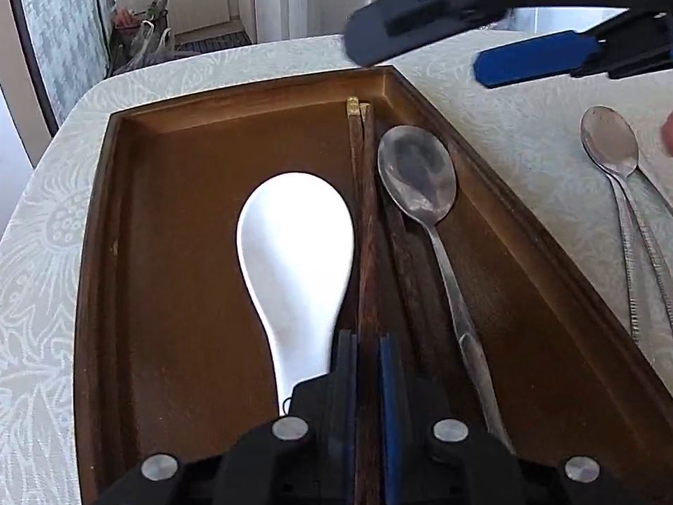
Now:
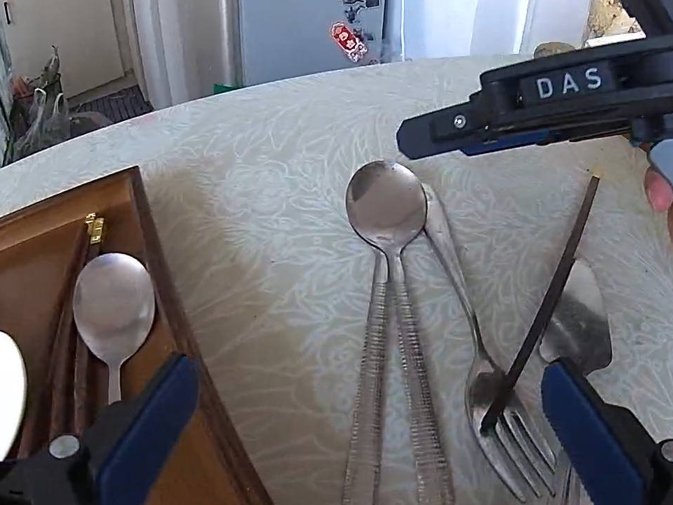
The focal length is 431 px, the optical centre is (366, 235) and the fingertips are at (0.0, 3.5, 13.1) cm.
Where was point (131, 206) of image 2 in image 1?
[386, 100]
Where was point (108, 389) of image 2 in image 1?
[430, 245]
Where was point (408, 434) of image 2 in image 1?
[664, 312]
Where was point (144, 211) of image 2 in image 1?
[418, 99]
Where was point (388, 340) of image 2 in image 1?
[635, 243]
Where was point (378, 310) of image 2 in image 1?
[624, 219]
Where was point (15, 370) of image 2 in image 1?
[337, 210]
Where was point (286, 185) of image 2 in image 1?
[517, 113]
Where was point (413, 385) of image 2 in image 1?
[661, 277]
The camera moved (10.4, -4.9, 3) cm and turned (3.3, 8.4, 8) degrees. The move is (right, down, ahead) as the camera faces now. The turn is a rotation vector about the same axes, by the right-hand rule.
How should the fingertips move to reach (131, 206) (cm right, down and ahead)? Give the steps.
In image 1: (386, 100)
Lens distortion: too large to triangulate
Depth ≈ 22.7 cm
Right of the camera ≈ -13.9 cm
Down from the camera ≈ -1.7 cm
Offset = (right, down, depth) - fingertips = (-13.9, -1.7, 22.7) - (0.0, 3.5, 13.1) = (-13.9, -5.2, 9.6) cm
If I closed now, would that point be between the fingertips? no
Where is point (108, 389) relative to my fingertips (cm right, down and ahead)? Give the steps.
In image 1: (430, 245)
Lens distortion: too large to triangulate
Depth ≈ 14.2 cm
Right of the camera ≈ -10.4 cm
Down from the camera ≈ 6.2 cm
Offset = (right, down, depth) - fingertips = (-10.4, 6.2, 14.2) - (0.0, 3.5, 13.1) = (-10.4, 2.7, 1.1) cm
If I closed now, would that point be between the fingertips? no
